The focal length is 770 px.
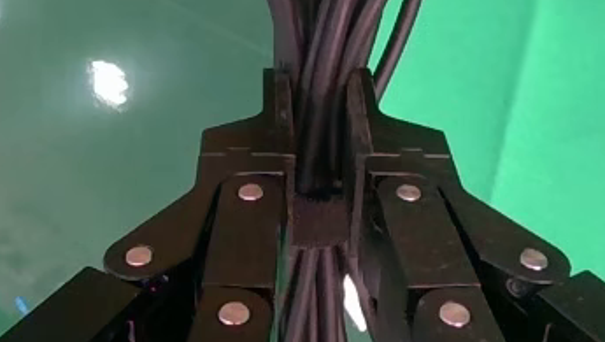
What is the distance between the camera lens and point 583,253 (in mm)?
408

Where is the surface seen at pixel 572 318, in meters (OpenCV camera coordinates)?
(0.034, 0.018, 0.100)

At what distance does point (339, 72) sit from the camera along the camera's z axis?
15.5 cm

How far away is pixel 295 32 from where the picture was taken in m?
0.16

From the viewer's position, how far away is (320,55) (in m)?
0.15

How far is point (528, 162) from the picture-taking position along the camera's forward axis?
0.41 meters

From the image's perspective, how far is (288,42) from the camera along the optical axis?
0.16 metres

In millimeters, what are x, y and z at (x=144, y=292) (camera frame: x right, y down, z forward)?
(-21, 16, 104)

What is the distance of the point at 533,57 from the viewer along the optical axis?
0.38m

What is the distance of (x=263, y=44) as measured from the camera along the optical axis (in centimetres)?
49.9

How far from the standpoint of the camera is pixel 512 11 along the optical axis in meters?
0.37

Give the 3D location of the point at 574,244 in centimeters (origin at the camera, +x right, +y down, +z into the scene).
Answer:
(14.1, 3.7, 40.9)
